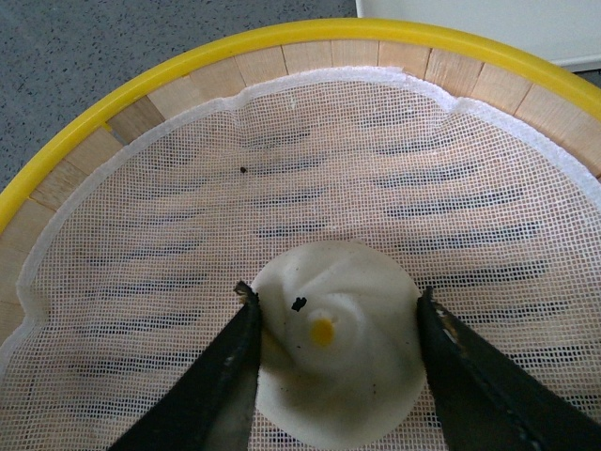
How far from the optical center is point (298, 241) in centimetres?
13.7

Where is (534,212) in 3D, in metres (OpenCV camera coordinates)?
(0.076, -0.006, 0.120)

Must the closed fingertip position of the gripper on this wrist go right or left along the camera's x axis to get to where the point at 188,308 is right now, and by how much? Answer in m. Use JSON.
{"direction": "left", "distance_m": 0.048}

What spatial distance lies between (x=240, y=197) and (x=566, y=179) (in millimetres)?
110

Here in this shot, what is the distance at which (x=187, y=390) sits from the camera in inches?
2.59

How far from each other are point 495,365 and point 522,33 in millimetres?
192

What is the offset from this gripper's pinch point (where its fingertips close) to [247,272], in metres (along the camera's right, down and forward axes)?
(-0.028, -0.007, 0.033)

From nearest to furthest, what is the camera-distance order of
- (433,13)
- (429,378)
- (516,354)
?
(429,378) < (516,354) < (433,13)

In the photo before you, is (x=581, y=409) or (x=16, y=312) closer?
(x=581, y=409)

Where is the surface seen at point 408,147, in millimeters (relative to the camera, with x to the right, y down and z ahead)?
(41, -32, 141)

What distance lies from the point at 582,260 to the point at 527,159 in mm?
35

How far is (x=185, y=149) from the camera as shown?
14.9 cm

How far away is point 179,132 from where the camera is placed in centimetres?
14.5

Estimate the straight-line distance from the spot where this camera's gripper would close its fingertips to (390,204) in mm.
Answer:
52

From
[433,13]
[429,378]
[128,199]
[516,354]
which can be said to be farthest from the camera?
[433,13]

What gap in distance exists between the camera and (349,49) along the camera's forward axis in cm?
12.9

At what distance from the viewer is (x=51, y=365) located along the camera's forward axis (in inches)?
4.89

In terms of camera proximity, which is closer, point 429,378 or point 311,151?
point 429,378

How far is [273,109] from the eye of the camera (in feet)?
0.48

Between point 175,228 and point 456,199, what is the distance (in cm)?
10.4

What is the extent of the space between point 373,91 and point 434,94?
0.02 m

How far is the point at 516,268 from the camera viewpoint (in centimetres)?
11.9

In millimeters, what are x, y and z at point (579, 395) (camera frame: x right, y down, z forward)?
(78, 46, 103)

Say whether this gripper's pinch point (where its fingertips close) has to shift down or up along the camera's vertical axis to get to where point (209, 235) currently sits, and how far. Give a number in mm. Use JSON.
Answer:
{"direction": "up", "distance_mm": 20}

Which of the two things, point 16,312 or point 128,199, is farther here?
point 128,199

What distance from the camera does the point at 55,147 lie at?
123mm

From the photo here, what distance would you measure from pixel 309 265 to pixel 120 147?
0.09 meters
